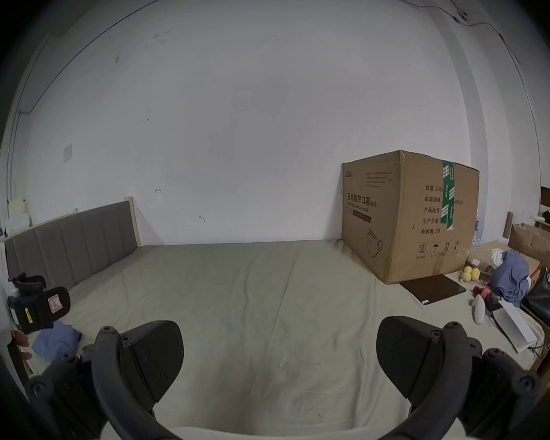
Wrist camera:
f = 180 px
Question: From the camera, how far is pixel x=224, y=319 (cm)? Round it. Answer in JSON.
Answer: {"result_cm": 47}

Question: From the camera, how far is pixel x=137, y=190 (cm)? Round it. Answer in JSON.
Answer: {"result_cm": 112}

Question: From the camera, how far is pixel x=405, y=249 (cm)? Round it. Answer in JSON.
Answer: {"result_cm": 56}

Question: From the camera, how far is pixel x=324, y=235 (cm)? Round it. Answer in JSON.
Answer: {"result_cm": 118}

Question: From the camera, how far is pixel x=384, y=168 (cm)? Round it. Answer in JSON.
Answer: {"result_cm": 61}

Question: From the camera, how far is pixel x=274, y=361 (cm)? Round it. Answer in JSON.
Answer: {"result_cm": 32}

